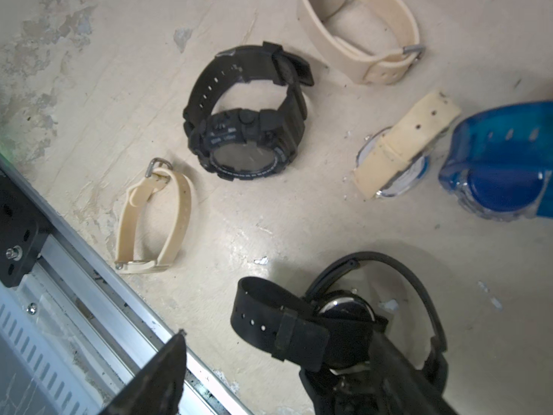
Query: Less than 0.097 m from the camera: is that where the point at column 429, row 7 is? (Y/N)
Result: N
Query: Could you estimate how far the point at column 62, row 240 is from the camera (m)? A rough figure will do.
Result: 0.24 m
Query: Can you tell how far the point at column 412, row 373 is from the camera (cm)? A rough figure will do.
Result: 7 cm
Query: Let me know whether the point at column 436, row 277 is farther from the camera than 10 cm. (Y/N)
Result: Y
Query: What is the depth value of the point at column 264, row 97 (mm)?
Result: 178 mm
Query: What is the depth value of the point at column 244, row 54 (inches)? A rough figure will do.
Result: 6 in
